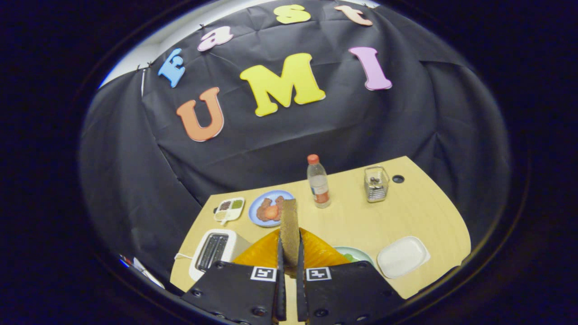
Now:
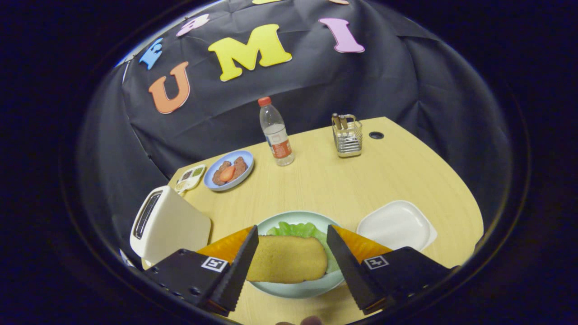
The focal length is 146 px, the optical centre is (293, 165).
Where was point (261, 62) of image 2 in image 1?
[296, 99]
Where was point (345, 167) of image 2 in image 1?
[372, 211]
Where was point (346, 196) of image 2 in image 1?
[371, 235]
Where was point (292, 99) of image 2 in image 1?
[325, 139]
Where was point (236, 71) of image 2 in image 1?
[271, 107]
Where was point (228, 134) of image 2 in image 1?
[263, 168]
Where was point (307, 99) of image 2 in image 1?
[339, 139]
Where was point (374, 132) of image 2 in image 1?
[396, 176]
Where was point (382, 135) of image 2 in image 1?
[403, 178]
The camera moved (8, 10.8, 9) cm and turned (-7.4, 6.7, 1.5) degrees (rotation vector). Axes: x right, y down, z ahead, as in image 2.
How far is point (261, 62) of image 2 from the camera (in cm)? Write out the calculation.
Same point in image 1: (296, 99)
Lens distortion: too large to triangulate
Estimated depth ≈ 48.2 cm
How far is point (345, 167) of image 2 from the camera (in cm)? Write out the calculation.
Same point in image 1: (372, 211)
Lens distortion: too large to triangulate
Estimated depth ≈ 38.3 cm
